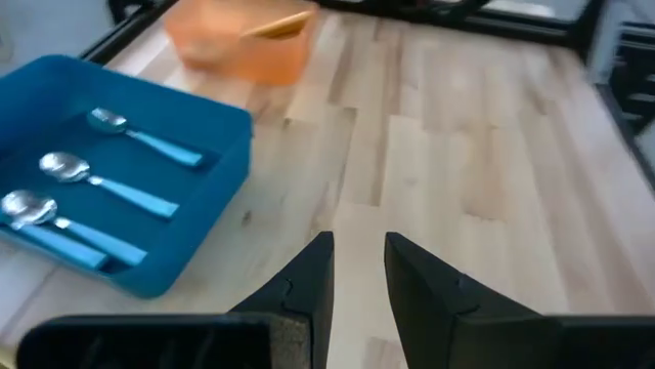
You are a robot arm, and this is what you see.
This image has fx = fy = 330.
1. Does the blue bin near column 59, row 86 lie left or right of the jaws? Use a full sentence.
With respect to the fingers, the blue bin near column 59, row 86 is located on the left.
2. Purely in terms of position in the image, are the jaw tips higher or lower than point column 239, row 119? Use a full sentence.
In the image, the jaw tips appear lower than point column 239, row 119.
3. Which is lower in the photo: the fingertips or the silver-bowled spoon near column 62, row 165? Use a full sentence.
In the photo, the fingertips appear lower than the silver-bowled spoon near column 62, row 165.
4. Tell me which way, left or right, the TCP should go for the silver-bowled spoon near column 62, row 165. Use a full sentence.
Horizontally, the silver-bowled spoon near column 62, row 165 is offset from the gripper to the left.
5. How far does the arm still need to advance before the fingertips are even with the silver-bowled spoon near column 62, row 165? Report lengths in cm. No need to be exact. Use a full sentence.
Moving straight along its axis, the tool tip reaches the level of the silver-bowled spoon near column 62, row 165 after 22 centimetres.
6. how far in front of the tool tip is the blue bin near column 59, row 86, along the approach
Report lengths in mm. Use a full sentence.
In the gripper's forward direction, the gap from the tips to the blue bin near column 59, row 86 measures 286 millimetres.
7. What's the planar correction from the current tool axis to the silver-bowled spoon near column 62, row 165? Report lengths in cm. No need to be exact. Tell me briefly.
You'd move 28 centimetres left and 4 centimetres down.
